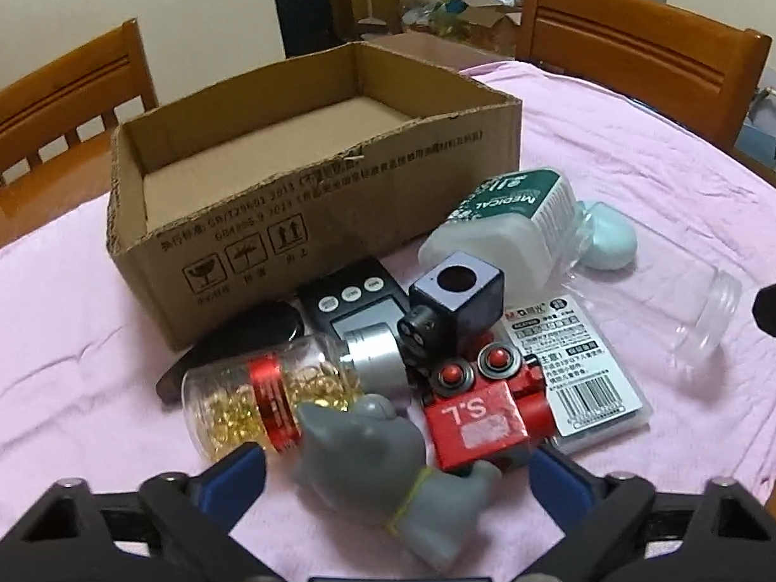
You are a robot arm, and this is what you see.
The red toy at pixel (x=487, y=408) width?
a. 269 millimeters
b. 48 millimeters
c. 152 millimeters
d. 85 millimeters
b
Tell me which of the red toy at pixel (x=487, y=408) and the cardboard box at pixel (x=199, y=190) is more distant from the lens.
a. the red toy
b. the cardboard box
b
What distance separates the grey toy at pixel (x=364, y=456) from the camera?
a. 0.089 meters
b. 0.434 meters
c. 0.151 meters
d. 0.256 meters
c
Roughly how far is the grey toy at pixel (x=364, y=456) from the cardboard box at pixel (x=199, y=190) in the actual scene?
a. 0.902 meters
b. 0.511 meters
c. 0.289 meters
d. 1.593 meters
c
